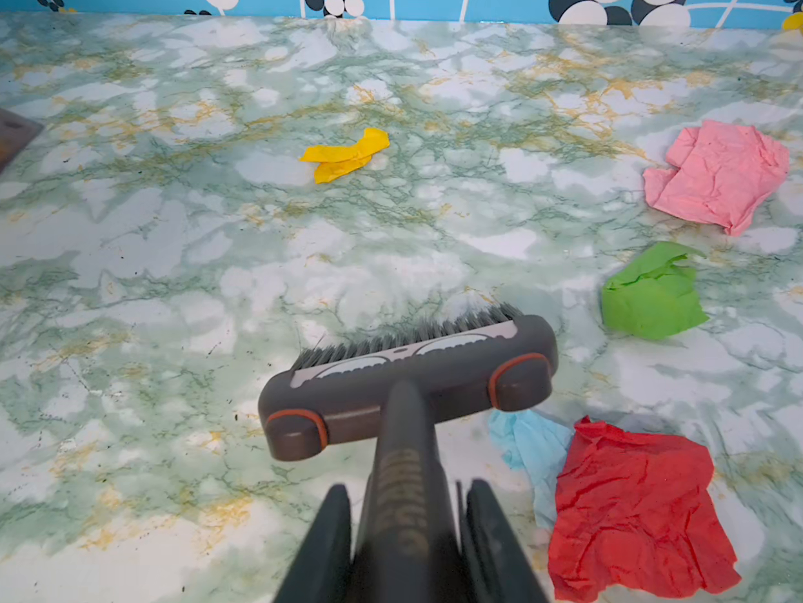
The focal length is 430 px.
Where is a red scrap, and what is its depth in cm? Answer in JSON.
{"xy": [637, 511], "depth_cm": 25.2}
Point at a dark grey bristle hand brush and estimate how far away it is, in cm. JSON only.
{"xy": [412, 365], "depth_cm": 17.6}
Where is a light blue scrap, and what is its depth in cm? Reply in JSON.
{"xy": [529, 445], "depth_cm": 27.9}
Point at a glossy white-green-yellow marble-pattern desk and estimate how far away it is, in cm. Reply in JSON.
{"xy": [150, 257], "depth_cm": 38.6}
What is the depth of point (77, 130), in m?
0.477
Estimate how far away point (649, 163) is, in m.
0.408
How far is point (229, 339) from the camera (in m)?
0.342
